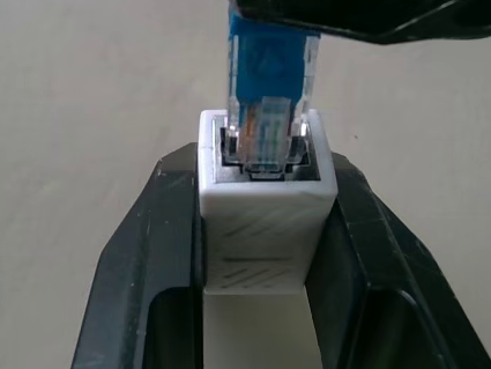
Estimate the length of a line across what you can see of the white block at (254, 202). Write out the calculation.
Physical size ~ 2.0 cm
Edge pixels: (200, 202), (333, 202)
Apparent size = 333 - 200 = 133 px
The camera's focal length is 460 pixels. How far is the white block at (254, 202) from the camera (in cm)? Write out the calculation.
Depth = focal length * physical size / apparent size = 460 * 2.0 / 133 = 6.9 cm
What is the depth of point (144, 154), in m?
0.10
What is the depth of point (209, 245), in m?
0.07
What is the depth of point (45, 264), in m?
0.09
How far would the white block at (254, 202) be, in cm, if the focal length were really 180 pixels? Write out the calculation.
Depth = focal length * physical size / apparent size = 180 * 2.0 / 133 = 2.7 cm
